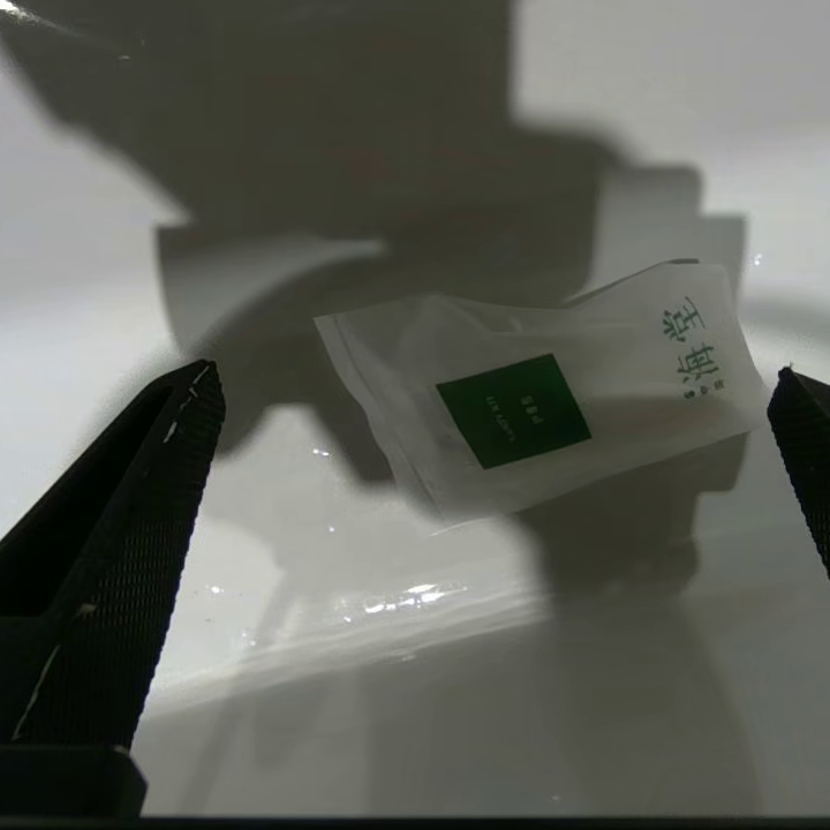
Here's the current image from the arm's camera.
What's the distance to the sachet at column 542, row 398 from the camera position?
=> About 171 millimeters
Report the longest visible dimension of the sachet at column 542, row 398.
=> About 89 millimeters
